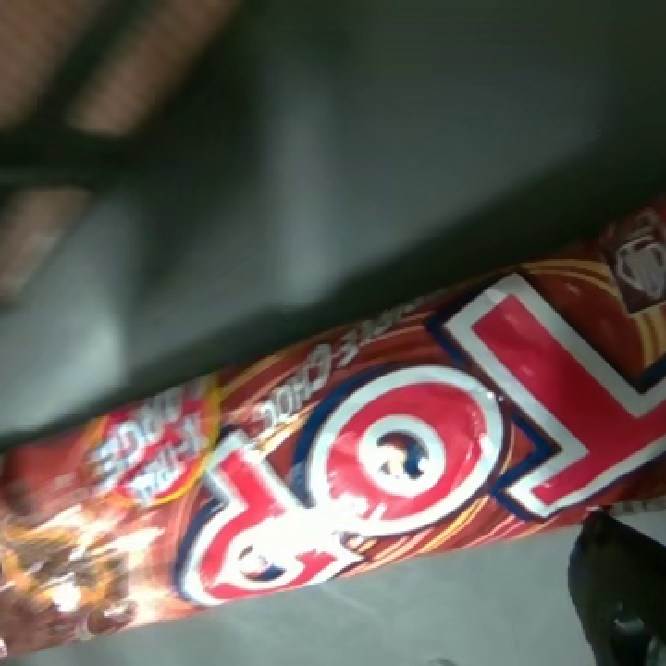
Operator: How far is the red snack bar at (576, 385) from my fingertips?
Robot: That's about 5.3 centimetres.
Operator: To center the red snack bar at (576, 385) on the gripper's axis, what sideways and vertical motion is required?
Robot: Shift 4.5 centimetres right and 2.6 centimetres up.
